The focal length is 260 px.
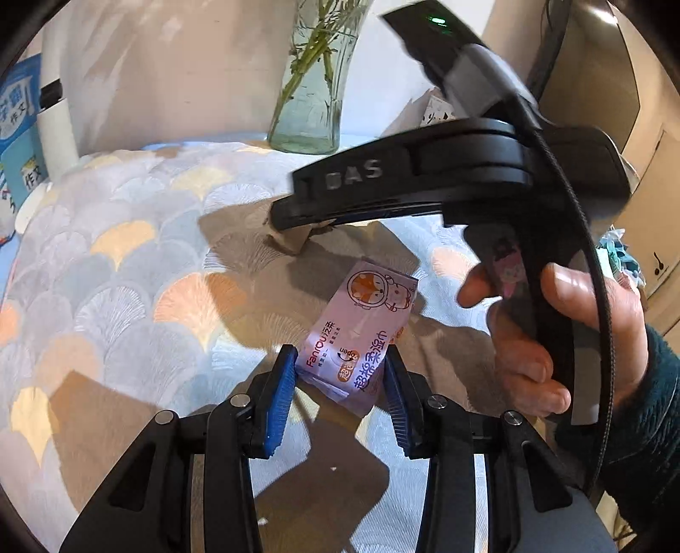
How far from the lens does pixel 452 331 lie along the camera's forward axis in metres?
0.162

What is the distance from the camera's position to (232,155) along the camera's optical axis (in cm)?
24.2

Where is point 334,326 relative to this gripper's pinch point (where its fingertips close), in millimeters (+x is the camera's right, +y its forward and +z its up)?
(-1, -14, 16)

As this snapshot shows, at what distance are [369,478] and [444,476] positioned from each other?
69 mm

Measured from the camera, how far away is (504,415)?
63 millimetres

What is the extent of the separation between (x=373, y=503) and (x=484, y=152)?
147 millimetres

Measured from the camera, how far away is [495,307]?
4.73 inches

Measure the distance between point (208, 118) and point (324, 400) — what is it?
1.181 ft

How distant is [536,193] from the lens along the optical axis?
7.3cm

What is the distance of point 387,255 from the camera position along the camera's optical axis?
0.193m

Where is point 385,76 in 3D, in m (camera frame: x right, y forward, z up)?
(0.073, 0.299, 0.316)

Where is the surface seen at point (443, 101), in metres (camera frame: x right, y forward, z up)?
(0.164, 0.303, 0.280)

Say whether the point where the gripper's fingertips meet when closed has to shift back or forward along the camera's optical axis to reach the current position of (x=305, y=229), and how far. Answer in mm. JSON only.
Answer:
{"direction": "forward", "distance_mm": 40}

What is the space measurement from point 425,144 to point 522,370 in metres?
0.112

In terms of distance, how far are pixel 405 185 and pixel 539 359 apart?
0.101 m

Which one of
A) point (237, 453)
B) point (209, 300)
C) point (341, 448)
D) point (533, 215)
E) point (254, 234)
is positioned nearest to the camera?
point (237, 453)

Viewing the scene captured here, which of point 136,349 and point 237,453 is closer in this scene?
point 237,453

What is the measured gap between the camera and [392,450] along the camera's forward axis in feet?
0.352

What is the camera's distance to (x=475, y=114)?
0.263 ft

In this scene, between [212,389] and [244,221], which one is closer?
[212,389]

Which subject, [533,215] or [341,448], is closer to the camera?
[533,215]

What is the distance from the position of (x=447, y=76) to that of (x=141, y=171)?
10.77 inches

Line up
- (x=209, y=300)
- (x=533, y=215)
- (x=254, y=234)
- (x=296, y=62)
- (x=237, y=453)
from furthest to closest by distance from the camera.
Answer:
(x=296, y=62), (x=254, y=234), (x=209, y=300), (x=533, y=215), (x=237, y=453)

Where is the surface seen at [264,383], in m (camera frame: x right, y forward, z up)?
(-0.027, 0.089, -0.037)

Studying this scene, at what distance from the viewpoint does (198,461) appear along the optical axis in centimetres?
8.5

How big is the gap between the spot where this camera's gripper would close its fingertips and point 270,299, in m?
0.049

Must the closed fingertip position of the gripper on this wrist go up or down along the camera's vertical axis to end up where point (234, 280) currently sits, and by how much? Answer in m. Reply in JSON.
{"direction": "up", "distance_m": 0.037}
